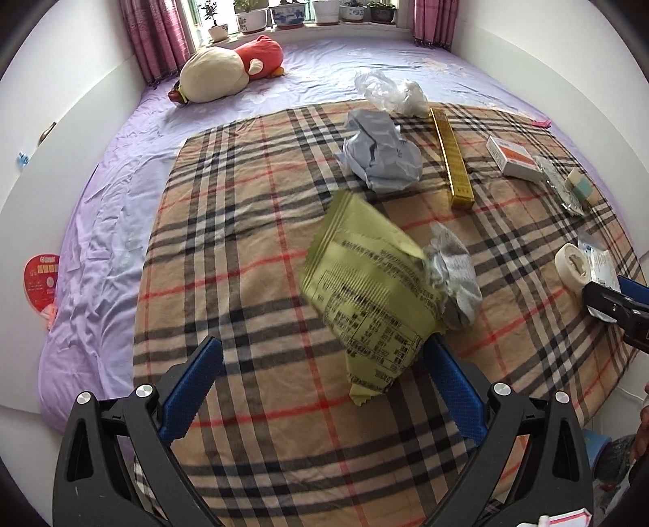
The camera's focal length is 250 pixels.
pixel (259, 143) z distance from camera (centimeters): 21.8
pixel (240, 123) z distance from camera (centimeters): 24.5
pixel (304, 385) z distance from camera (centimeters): 11.5
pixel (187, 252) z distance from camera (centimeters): 15.9
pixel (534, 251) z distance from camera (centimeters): 14.3
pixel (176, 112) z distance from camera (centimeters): 80.3
